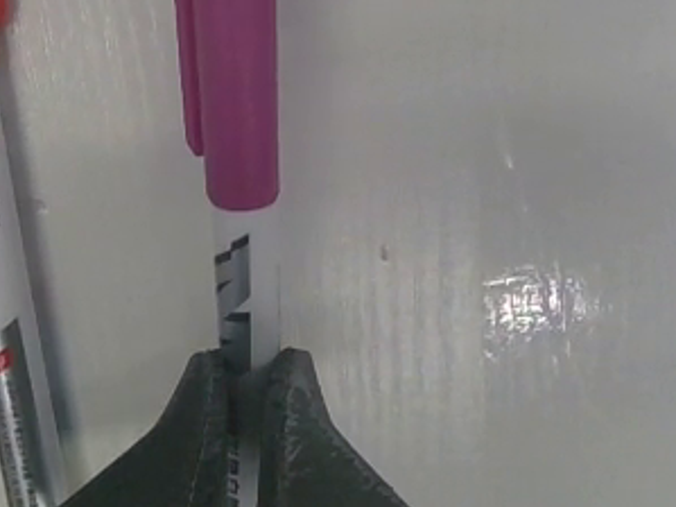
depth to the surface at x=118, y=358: 16 centimetres.
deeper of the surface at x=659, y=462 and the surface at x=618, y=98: The surface at x=659, y=462.
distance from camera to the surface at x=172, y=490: 9 centimetres.
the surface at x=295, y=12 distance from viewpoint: 14 centimetres.
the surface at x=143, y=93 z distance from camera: 14 centimetres.
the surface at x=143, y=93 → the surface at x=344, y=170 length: 4 centimetres.
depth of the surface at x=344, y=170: 15 centimetres.
